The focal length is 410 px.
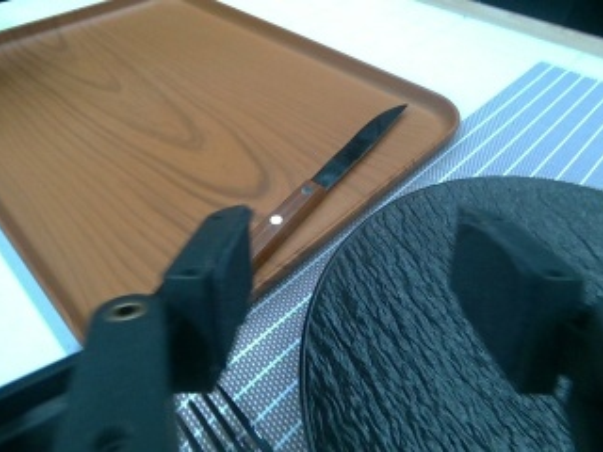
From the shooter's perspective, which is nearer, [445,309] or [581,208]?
[445,309]

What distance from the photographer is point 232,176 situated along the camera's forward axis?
9.92 inches

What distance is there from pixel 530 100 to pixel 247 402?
0.957ft

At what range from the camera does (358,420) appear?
14.1 cm

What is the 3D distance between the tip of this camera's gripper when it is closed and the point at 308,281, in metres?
0.093

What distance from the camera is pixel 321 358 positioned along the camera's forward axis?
15.3 cm

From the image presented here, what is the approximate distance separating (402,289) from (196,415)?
9.9 cm

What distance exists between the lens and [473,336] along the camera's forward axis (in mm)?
168

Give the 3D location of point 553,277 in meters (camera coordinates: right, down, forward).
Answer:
(0.045, 0.009, 0.071)

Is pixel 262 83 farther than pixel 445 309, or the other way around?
pixel 262 83

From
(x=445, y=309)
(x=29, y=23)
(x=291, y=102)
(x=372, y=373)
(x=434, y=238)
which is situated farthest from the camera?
(x=29, y=23)

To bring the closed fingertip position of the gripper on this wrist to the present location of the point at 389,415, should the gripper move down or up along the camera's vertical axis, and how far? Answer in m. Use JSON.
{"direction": "down", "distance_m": 0.061}

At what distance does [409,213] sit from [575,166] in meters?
0.133

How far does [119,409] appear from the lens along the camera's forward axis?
0.052 m

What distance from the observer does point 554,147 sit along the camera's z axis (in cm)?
26.3

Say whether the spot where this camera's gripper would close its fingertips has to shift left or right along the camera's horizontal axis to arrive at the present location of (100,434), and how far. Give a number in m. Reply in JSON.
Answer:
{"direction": "left", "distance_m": 0.037}

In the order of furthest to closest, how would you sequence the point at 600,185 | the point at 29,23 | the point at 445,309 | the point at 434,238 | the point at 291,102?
1. the point at 29,23
2. the point at 291,102
3. the point at 600,185
4. the point at 434,238
5. the point at 445,309

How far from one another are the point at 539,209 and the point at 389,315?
10.3cm

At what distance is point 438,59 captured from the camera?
0.352 meters

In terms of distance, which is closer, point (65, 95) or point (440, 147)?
point (440, 147)

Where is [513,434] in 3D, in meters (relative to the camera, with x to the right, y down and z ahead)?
(0.076, 0.075, 0.142)

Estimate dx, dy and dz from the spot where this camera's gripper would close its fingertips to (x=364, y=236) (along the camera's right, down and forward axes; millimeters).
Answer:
(16, -2, 79)

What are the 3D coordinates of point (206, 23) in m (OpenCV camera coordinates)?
(-0.093, -0.200, 0.407)

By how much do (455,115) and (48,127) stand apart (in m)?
0.282

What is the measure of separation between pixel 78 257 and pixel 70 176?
6.9 cm

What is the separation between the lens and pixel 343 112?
0.295 m

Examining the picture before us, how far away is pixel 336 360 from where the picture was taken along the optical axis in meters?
0.154
